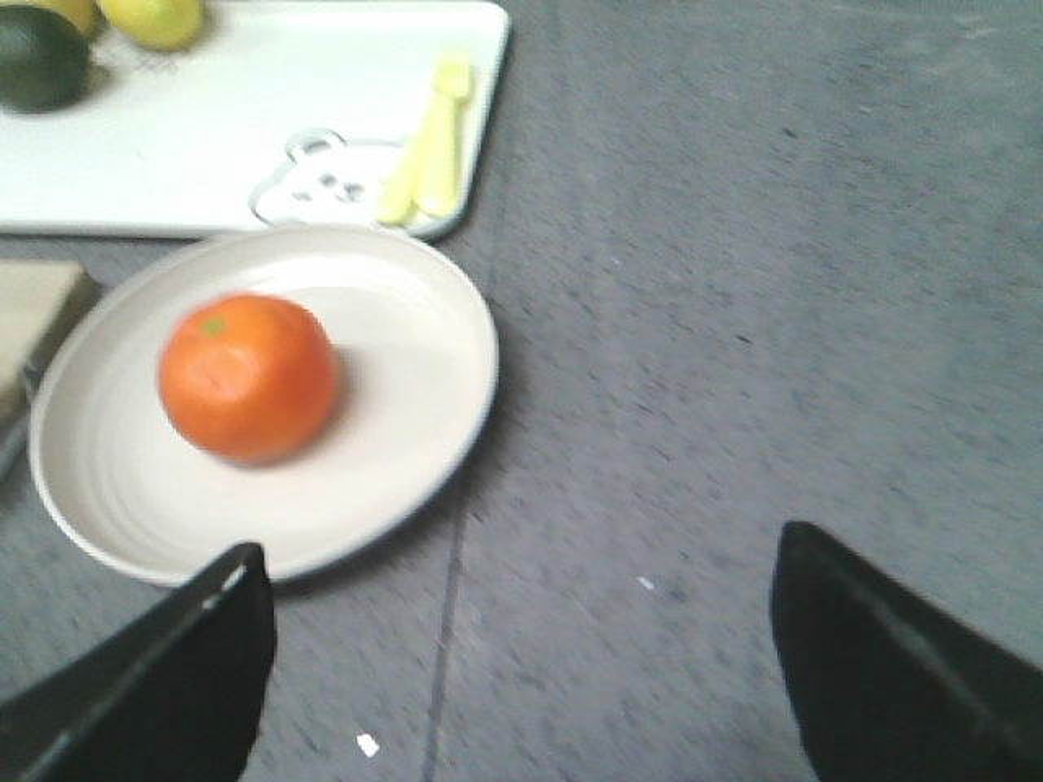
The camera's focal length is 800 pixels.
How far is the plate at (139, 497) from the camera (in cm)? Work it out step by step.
True size ≈ 19.8 cm
Edges: (32, 417), (492, 391)
Size in the image = sqrt((492 - 32)^2 + (417 - 391)^2) = 461 px
Distance = focal length * true size / size in the image = 800 * 19.8 / 461 = 34.4 cm
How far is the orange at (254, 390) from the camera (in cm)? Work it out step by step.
True size ≈ 7.0 cm
Edges: (211, 303), (287, 455)
Size in the image = sqrt((287 - 211)^2 + (455 - 303)^2) = 170 px
Distance = focal length * true size / size in the image = 800 * 7.0 / 170 = 32.9 cm
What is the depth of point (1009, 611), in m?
0.270
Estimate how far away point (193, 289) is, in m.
0.408
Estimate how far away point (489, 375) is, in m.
0.328
